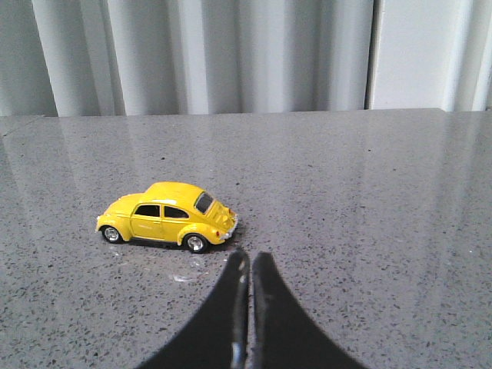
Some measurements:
Question: 2 centimetres of clearance, enough for the yellow beetle? (Y/N)
Answer: N

Question: From end to end, how long is the yellow beetle?
Answer: about 10.4 centimetres

